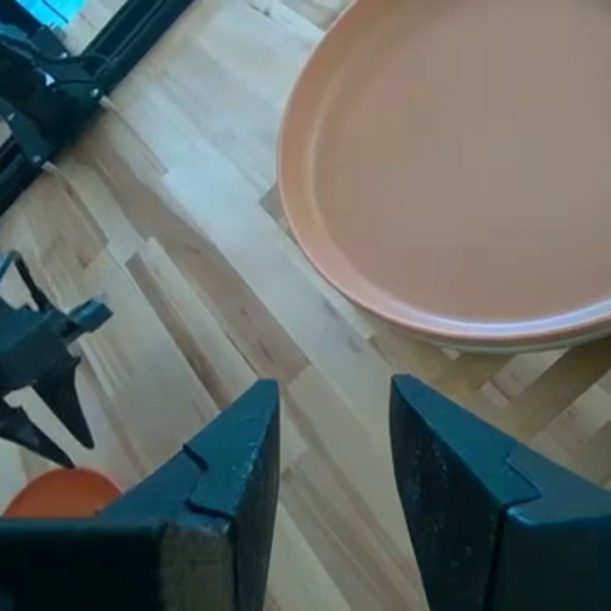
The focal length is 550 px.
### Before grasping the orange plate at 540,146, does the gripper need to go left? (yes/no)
no

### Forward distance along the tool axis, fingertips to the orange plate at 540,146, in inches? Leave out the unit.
5.2

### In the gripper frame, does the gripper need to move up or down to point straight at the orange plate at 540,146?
up

